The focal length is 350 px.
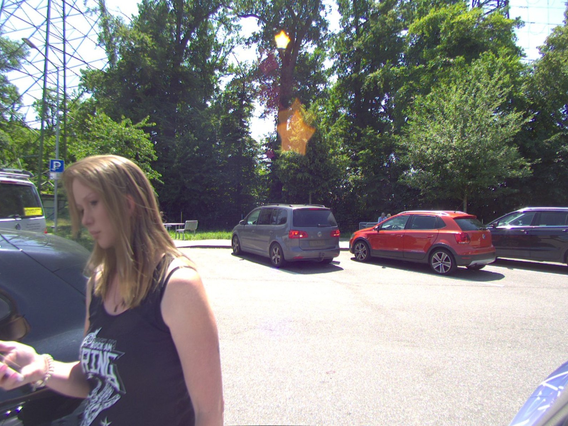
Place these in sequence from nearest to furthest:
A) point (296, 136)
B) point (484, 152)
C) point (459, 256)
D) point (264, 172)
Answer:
point (459, 256) < point (484, 152) < point (296, 136) < point (264, 172)

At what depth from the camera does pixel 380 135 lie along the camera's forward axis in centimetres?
2615

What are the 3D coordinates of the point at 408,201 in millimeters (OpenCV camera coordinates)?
(8289, -726, 23711)

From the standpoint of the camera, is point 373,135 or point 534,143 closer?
point 534,143

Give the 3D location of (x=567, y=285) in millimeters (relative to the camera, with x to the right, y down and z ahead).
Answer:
(5653, 1384, 7252)

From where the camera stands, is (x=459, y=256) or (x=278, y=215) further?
(x=278, y=215)

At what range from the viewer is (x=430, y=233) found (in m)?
8.72

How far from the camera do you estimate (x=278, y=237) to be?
9.17 metres

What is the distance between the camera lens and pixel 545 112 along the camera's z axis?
2144cm

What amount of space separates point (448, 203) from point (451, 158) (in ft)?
14.4

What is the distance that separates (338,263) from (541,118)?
65.5 ft

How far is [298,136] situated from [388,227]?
9395mm

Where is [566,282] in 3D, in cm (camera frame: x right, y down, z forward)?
(591, 139, 763)

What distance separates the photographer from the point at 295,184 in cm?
1885

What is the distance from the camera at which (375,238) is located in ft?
33.0

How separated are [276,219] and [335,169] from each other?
9143 millimetres

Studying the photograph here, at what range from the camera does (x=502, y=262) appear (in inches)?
406

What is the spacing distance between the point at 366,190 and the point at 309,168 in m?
8.14

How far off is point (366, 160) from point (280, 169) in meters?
8.91

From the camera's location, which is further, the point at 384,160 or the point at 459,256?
the point at 384,160

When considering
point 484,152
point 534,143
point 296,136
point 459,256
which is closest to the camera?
point 459,256

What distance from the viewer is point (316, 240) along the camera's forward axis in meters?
8.97

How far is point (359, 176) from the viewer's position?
81.2 ft
